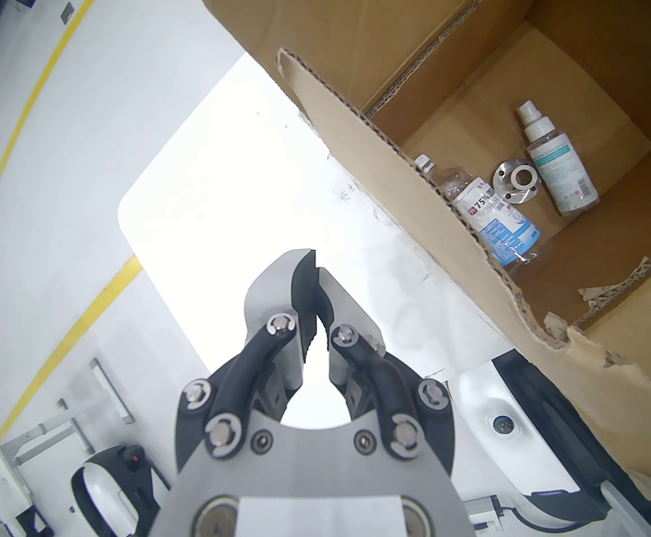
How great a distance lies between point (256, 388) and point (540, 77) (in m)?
0.45

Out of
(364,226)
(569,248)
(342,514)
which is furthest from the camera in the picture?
(364,226)

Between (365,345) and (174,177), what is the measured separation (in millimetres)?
493

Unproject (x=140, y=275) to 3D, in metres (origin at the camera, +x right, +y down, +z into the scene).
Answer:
(-0.984, 0.026, 1.314)

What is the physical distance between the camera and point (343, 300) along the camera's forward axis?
0.10 m

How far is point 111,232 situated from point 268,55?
5.432 feet

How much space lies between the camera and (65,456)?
1.64 m

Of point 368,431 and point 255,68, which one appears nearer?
point 368,431

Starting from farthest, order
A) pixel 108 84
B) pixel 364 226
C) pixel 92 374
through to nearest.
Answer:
pixel 92 374
pixel 108 84
pixel 364 226

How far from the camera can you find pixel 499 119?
28.7 cm

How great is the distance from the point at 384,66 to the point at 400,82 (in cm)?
2.1

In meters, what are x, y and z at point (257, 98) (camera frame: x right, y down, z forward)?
(-0.095, -0.274, 0.375)

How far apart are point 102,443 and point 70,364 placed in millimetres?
609

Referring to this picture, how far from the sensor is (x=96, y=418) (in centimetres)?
157.8

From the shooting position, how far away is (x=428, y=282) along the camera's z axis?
0.34m

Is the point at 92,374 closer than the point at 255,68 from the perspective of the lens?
No

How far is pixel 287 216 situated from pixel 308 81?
0.974ft

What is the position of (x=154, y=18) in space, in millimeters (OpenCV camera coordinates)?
(-828, -1284, 1099)

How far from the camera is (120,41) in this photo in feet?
3.84

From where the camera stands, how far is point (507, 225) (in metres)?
0.25

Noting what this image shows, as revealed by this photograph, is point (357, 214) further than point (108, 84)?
No

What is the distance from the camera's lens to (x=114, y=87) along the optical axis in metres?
1.21

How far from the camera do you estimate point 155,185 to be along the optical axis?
1.484ft
